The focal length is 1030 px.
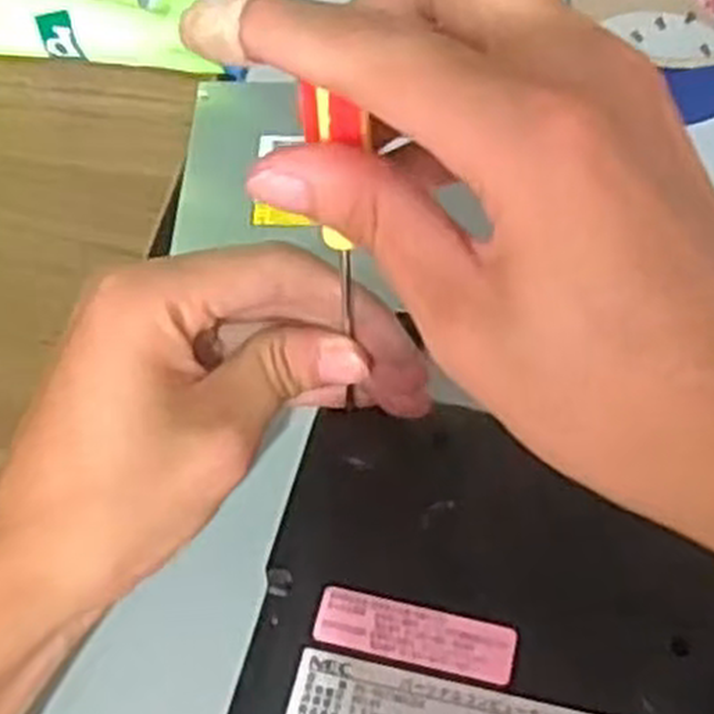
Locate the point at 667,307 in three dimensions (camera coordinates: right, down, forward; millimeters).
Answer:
(58, -9, 189)

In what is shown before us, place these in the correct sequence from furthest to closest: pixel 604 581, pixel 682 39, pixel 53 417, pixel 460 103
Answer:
1. pixel 682 39
2. pixel 604 581
3. pixel 53 417
4. pixel 460 103

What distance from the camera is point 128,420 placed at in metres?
0.27

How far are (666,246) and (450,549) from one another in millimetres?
147

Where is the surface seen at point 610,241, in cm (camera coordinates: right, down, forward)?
(4.6, -2.1, 18.3)

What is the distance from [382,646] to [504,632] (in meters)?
0.04

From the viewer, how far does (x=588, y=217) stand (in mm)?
182

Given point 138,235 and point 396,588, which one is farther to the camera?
point 138,235

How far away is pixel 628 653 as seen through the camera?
29.0 centimetres

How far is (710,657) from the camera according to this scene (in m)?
0.29

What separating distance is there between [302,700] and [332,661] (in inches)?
0.52

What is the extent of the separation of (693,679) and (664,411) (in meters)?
0.13

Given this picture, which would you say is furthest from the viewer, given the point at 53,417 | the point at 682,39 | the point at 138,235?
the point at 682,39

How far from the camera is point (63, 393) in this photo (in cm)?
27.2

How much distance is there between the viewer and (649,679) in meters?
0.29

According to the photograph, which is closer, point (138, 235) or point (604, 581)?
point (604, 581)

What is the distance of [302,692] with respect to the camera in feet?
0.94

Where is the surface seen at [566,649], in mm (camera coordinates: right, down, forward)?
(60, 83, 292)

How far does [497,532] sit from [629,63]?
15.8 centimetres

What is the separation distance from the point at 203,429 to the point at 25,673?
0.08 metres

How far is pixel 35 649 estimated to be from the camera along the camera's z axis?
27.3 cm

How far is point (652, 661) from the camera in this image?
0.949ft
